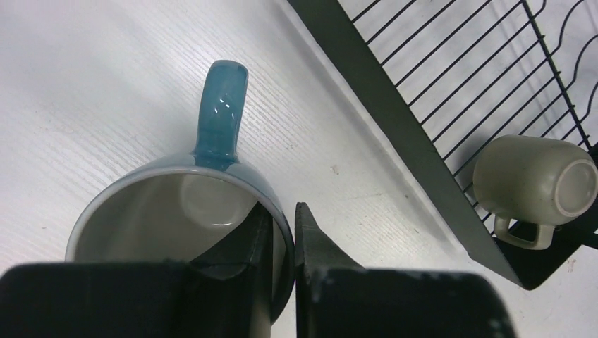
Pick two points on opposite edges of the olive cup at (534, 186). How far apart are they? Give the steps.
Actual size ≈ 8.1 cm
Endpoints: (527, 248), (541, 138)
Size in the image = sqrt((541 - 527)^2 + (248 - 138)^2) = 111 px
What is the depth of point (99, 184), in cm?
19.3
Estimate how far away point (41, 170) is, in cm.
18.3
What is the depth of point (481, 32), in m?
0.242
